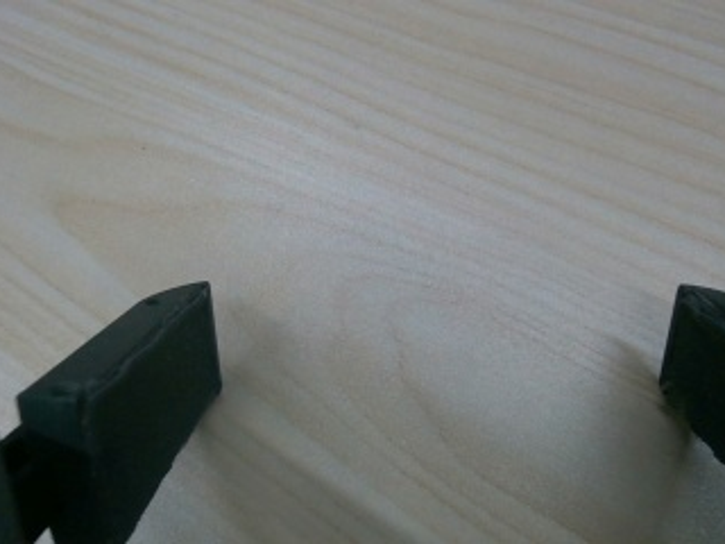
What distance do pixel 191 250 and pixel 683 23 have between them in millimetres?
159

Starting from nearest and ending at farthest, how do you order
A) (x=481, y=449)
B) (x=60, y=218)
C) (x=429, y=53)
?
(x=481, y=449) < (x=60, y=218) < (x=429, y=53)

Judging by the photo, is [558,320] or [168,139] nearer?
[558,320]

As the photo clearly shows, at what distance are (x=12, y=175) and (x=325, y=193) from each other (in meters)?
0.08

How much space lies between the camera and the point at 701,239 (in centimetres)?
11.1

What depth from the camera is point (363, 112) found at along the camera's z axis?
13.5 centimetres

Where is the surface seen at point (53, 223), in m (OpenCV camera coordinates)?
(-0.075, -0.012, 0.123)

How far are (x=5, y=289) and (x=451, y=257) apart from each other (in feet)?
0.33

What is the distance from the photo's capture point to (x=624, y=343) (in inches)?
3.96

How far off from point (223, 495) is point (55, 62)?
137 millimetres

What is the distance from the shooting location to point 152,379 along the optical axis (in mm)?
68

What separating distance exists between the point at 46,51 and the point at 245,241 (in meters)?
0.10

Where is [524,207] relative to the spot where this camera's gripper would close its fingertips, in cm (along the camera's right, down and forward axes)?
(2.4, -2.2, 0.6)

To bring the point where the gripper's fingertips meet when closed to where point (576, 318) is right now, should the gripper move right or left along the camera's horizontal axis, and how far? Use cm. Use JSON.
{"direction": "right", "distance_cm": 3.0}

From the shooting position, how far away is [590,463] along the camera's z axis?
0.297 feet

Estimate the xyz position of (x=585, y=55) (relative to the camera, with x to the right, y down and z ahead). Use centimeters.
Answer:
(6.6, -6.4, 14.1)

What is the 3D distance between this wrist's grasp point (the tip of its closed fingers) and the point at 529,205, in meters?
0.03

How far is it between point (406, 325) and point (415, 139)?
0.05 meters

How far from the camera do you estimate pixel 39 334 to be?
0.11 metres

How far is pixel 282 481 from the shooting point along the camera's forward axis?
0.09 metres

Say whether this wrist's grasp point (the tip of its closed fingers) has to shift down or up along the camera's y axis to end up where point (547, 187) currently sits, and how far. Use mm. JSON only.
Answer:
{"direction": "up", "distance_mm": 28}

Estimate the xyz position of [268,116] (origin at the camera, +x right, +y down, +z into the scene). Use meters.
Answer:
(-0.025, -0.042, 0.135)

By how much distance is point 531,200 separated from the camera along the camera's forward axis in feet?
0.39

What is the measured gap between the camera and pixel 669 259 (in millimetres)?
109

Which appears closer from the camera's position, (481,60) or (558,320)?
(558,320)

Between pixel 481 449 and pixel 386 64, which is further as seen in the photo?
pixel 386 64

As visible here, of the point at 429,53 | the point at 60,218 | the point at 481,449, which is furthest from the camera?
the point at 429,53
